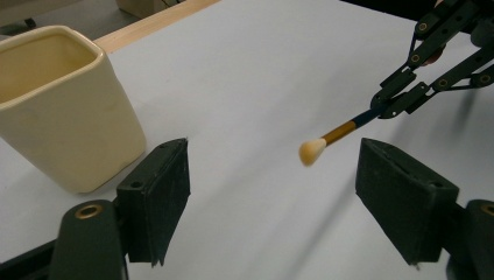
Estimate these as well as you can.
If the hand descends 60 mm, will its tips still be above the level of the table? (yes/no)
yes
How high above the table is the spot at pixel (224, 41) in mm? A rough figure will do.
0 mm
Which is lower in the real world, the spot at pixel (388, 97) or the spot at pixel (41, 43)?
the spot at pixel (388, 97)
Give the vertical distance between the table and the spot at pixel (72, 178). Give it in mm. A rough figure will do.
33 mm
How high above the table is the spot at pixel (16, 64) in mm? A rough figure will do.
94 mm
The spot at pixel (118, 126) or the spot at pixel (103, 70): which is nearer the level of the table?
the spot at pixel (118, 126)
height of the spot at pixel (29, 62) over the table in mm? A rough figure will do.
92 mm
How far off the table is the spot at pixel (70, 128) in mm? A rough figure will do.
77 mm
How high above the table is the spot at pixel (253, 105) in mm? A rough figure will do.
0 mm
